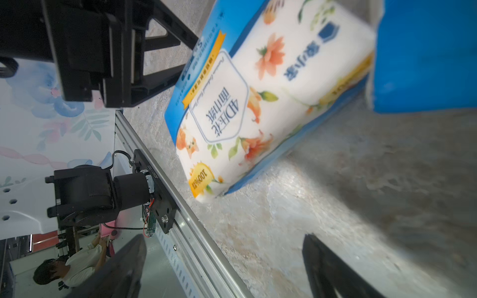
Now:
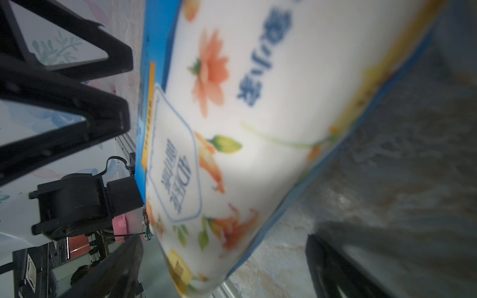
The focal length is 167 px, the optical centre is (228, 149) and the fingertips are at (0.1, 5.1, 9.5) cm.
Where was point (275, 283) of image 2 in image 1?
[286, 279]
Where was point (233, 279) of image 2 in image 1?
[243, 275]
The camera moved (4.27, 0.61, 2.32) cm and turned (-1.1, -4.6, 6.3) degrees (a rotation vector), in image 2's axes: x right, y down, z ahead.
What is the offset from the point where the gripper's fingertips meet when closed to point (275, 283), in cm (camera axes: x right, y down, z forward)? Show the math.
In image 1: (286, 279)
Lens distortion: small
Corrected for the turn = (286, 279) rotated by (1.1, 4.6, -6.3) degrees = (315, 270)
Parallax in x = 315 - 275 = 40 px
Pixels from centre = 315 - 228 = 87 px
Depth = (focal length * move right - pixels from centre * move ahead) / parallax = (167 * 4.27 - 87 * 2.32) / 40 = (713.09 - 201.84) / 40 = 511.25 / 40 = 12.8 cm
Right of the camera ≈ 3.6 cm
Down from the camera ≈ 9.7 cm
From the fingertips = (right, down, depth) - fingertips = (3.6, 9.7, 12.8) - (0.1, 5.1, 9.5) = (3.5, 4.6, 3.3) cm
Would the fingertips close on that exact spot? no
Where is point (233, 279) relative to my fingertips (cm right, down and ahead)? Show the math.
In image 1: (243, 275)
Lens distortion: small
Corrected for the turn = (243, 275) rotated by (1.1, 4.6, -6.3) degrees = (270, 269)
Parallax in x = 270 - 233 = 37 px
Pixels from centre = 270 - 228 = 42 px
Depth = (focal length * move right - pixels from centre * move ahead) / parallax = (167 * 4.27 - 42 * 2.32) / 37 = (713.09 - 97.44) / 37 = 615.65 / 37 = 16.6 cm
Right of the camera ≈ 0.6 cm
Down from the camera ≈ 12.1 cm
From the fingertips = (right, down, depth) - fingertips = (0.6, 12.1, 16.6) - (0.1, 5.1, 9.5) = (0.5, 7.0, 7.1) cm
Would the fingertips close on that exact spot? no
